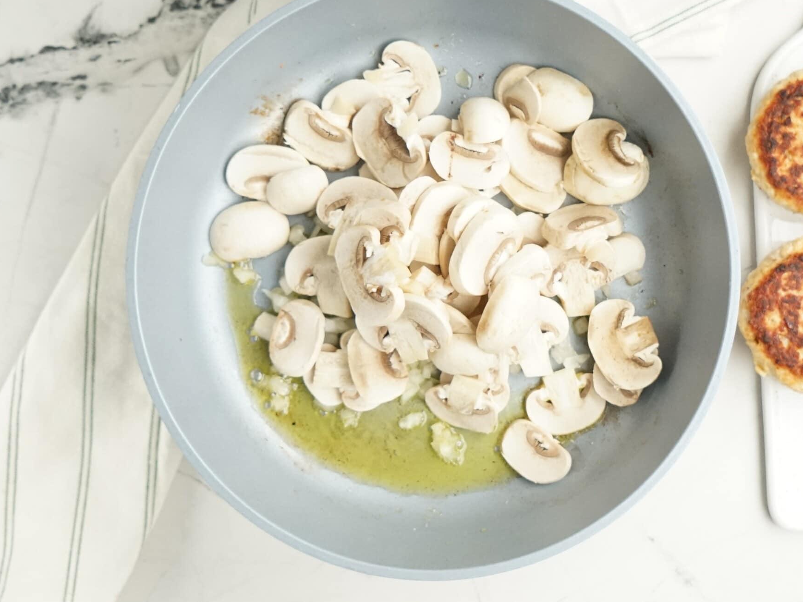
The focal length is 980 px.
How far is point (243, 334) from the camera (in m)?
0.495
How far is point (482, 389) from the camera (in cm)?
46.7
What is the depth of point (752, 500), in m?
0.511
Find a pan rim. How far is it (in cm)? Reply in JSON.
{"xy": [177, 427], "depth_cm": 43.9}
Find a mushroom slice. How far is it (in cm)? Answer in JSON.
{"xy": [358, 280], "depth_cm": 44.4}
